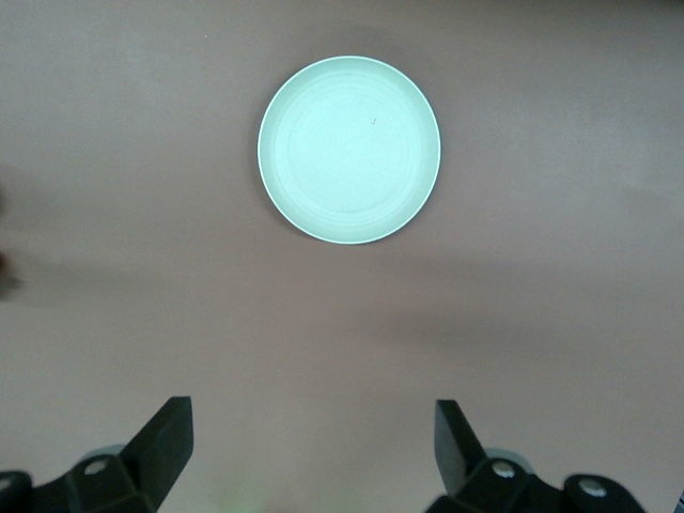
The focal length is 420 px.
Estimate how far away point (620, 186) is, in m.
0.560
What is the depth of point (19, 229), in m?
0.534
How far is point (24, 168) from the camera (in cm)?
51.5
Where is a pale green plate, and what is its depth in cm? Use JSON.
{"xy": [347, 150], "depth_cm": 52.7}
